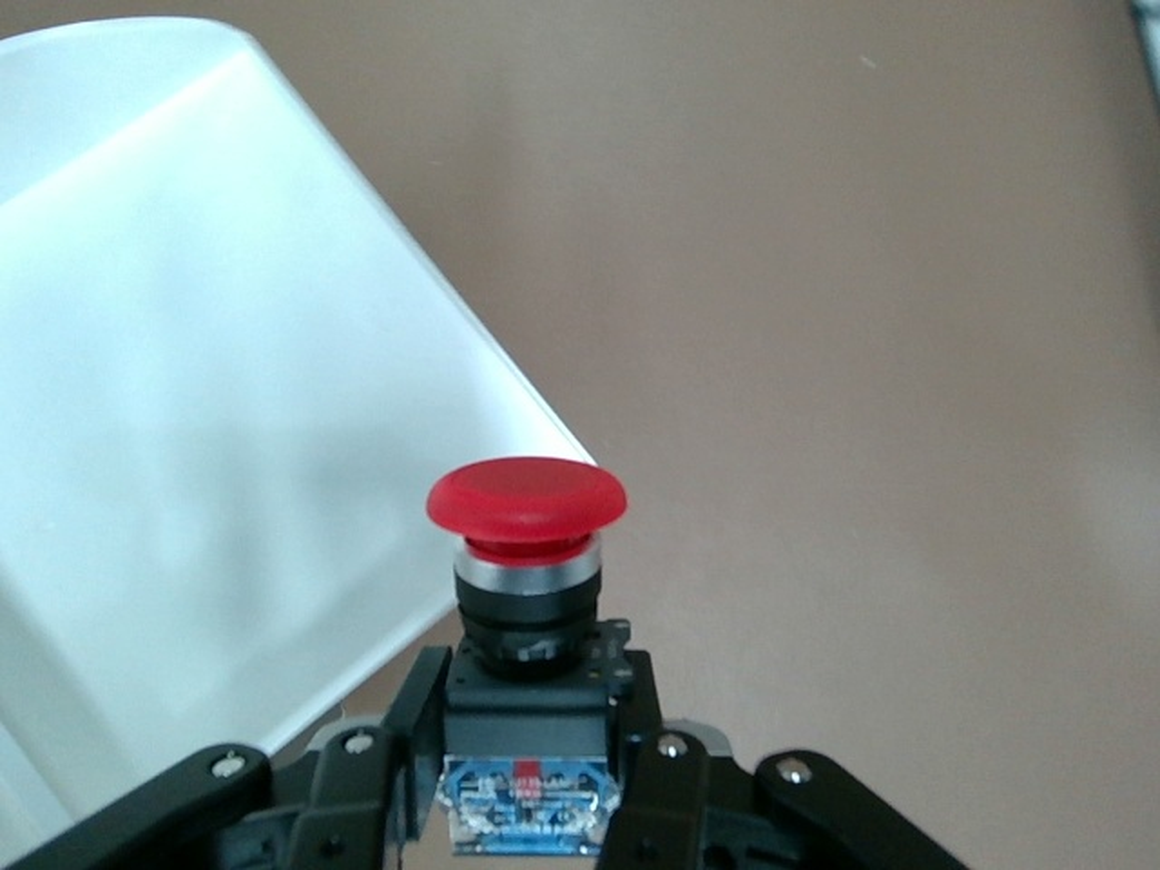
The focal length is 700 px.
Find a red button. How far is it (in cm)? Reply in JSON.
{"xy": [521, 508], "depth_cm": 13.1}
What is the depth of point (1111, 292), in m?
0.464
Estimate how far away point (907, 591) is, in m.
0.437
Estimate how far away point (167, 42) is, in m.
0.290
